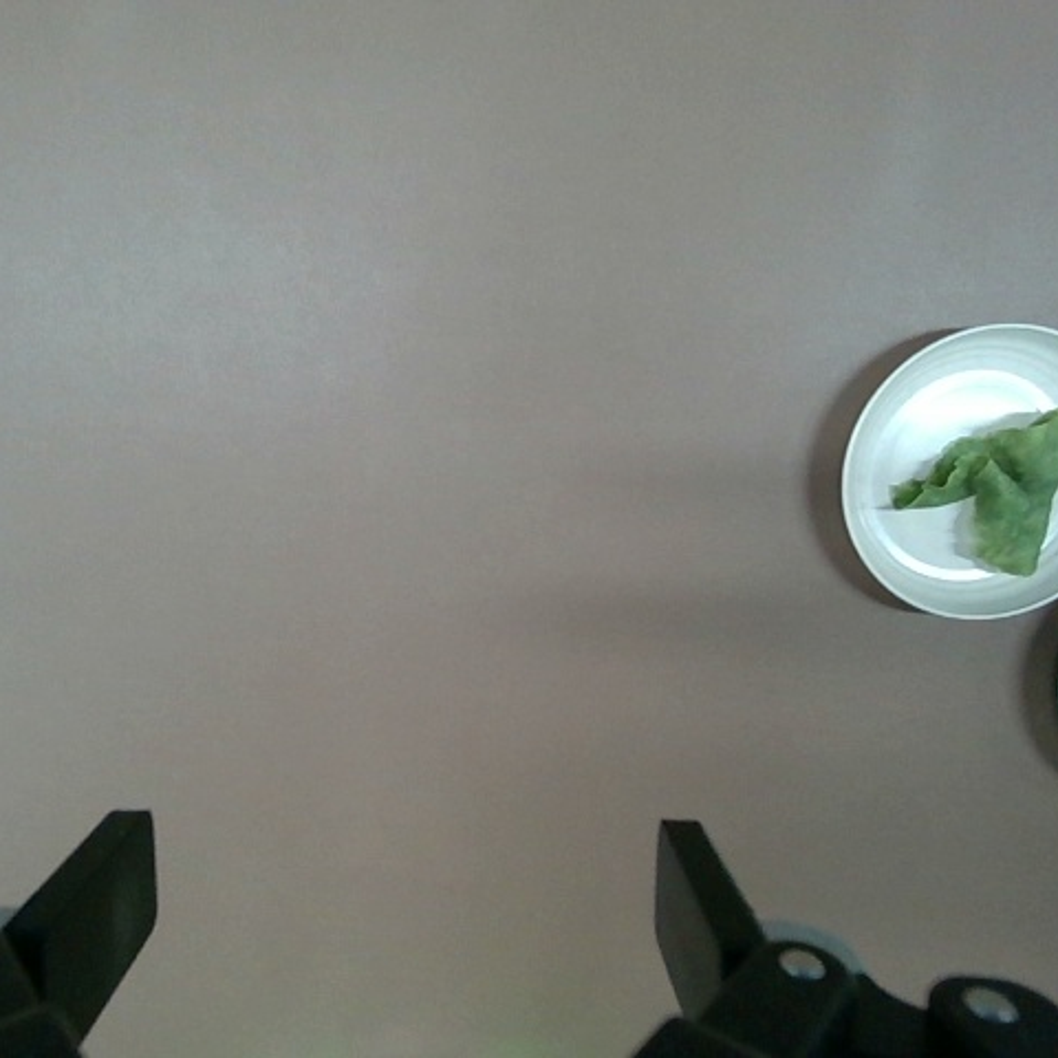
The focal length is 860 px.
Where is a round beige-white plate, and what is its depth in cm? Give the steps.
Location: (990, 375)
Opposite edges: (994, 325), (994, 618)
Apparent size = 618 - 325 = 293 px
True size: about 19.8 cm
Depth = focal length * true size / apparent size = 860 * 19.8 / 293 = 58.1 cm
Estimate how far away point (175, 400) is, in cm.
58.9
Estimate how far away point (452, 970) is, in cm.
66.5
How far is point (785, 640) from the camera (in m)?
0.611
